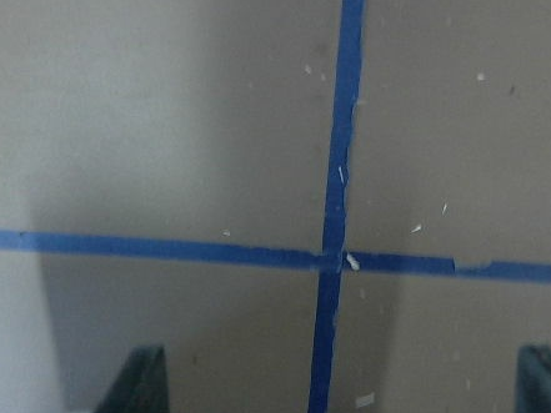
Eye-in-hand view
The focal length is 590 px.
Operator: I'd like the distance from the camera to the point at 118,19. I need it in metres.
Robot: Approx. 0.232m
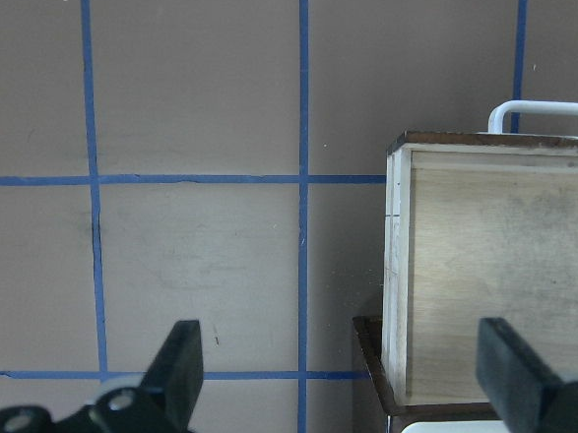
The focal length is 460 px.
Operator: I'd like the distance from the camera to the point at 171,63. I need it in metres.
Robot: Approx. 0.515m
